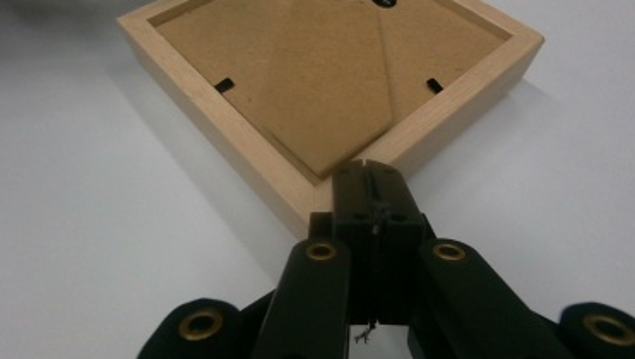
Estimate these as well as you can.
closest to lens, pixel (629, 318) or pixel (230, 52) = pixel (629, 318)
more distant of pixel (389, 108) / pixel (418, 200) = pixel (418, 200)
depth of pixel (343, 142) (mm) = 109
viewer distance to pixel (459, 159) (mm) = 151
camera depth of pixel (481, 14) (mm) = 153
line length pixel (343, 142) to pixel (629, 318) (mm) = 74
est. distance pixel (459, 159) to pixel (418, 200) (mm) = 27
